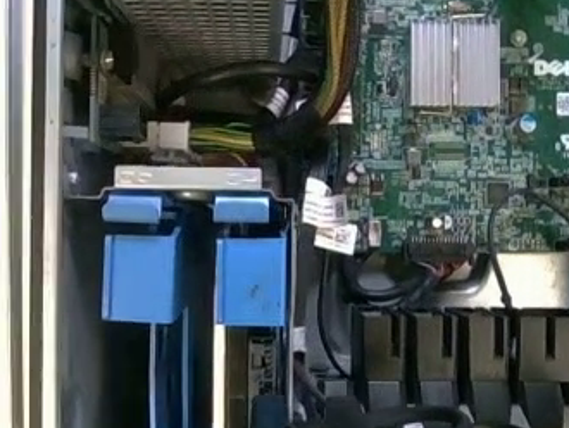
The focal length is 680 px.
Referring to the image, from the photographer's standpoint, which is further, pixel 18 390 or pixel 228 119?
pixel 18 390

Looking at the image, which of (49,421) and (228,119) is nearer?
(49,421)

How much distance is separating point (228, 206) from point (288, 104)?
0.526ft

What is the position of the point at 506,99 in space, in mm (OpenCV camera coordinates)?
(111, -58, 346)

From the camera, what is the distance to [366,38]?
345mm

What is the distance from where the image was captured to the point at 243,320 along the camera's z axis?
0.673 feet

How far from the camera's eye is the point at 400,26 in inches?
13.59

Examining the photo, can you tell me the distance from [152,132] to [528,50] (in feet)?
0.664

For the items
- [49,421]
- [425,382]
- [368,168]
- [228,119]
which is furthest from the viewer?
[368,168]

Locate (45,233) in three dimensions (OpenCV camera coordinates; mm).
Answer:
(-67, 6, 189)

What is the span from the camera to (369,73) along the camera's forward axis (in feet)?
1.132

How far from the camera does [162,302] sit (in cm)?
20.4

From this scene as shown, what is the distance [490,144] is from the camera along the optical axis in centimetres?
34.7

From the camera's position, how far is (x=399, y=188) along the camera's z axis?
34.6 centimetres

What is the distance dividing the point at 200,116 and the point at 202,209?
9.7 centimetres

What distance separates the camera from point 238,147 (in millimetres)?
271

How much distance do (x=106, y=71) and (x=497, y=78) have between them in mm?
200
